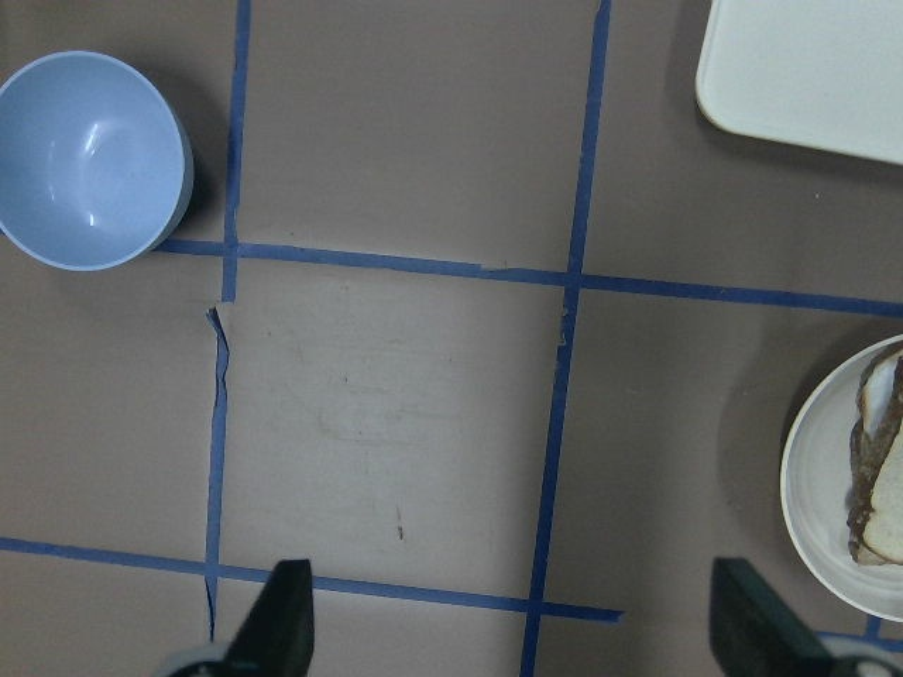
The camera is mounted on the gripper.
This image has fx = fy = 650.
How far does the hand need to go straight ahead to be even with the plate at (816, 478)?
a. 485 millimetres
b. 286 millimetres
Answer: b
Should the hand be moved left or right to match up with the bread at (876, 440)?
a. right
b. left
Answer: a
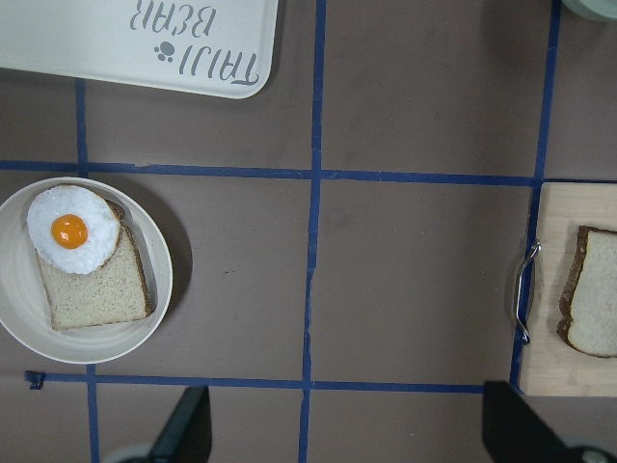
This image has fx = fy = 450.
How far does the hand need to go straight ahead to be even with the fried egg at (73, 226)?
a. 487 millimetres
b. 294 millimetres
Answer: b
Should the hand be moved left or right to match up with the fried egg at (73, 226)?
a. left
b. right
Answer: a
